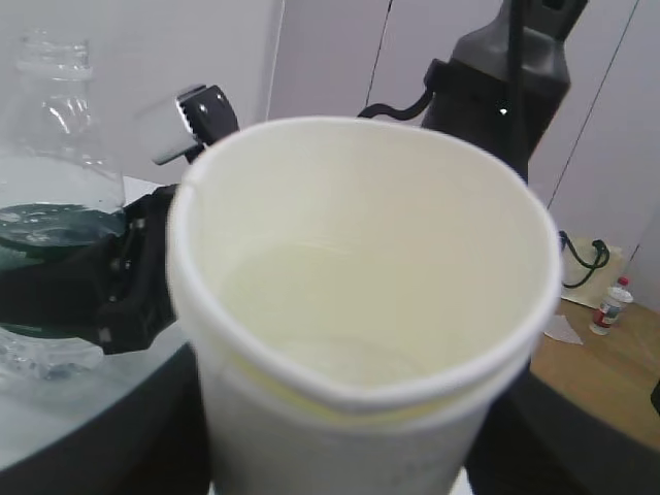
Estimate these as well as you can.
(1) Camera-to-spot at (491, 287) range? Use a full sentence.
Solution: The distance between the lens and the spot at (491, 287) is 0.3 ft.
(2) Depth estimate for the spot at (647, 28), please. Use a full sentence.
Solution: The photo places the spot at (647, 28) at a depth of 5.8 ft.
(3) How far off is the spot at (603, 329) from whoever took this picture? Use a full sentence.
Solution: From where the picture was taken, the spot at (603, 329) is about 6.7 ft away.
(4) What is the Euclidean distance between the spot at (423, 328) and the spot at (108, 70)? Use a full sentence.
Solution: The distance of the spot at (423, 328) from the spot at (108, 70) is about 2.8 ft.
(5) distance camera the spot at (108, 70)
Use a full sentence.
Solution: The depth of the spot at (108, 70) is 2.7 ft.
